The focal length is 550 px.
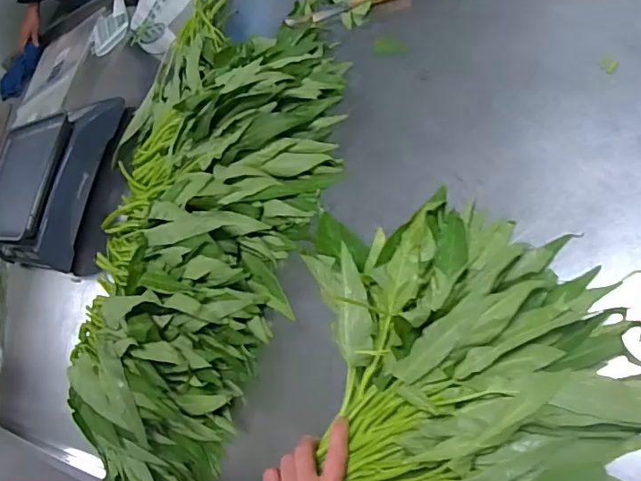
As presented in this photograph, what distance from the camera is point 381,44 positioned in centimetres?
75.3

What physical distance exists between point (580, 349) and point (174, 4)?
3.410 feet

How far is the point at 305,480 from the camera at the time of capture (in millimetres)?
480

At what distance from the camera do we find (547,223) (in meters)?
0.533

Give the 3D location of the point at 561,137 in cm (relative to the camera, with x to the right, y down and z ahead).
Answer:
(25.7, -11.9, 56.2)

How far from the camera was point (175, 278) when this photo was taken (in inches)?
26.56

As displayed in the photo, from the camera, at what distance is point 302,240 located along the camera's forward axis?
2.236 feet

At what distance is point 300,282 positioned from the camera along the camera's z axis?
0.662 m

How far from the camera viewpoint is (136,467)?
2.179 ft

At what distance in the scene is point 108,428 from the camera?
0.657m

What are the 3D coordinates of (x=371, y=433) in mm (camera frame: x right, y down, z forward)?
(40, 176, 488)

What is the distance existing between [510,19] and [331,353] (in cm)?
47.8

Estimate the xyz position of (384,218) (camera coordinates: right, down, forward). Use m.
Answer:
(0.073, -0.024, 0.628)

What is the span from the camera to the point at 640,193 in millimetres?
491
